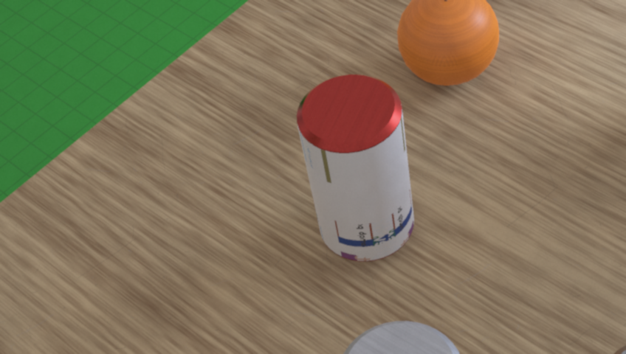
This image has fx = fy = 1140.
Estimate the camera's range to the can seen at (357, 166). ~0.698 meters
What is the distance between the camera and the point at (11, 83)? ~2.083 meters
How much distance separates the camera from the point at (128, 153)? ~0.875 meters
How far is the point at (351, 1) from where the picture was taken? ~0.952 meters
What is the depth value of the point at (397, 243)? ~0.771 meters
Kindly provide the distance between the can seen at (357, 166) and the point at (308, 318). ~0.120 meters
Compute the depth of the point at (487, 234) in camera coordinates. ~0.781 meters
